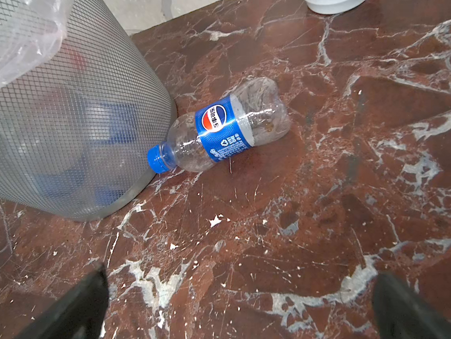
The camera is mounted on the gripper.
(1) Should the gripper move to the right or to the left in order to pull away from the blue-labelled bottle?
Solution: left
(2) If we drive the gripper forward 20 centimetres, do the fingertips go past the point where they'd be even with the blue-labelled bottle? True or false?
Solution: True
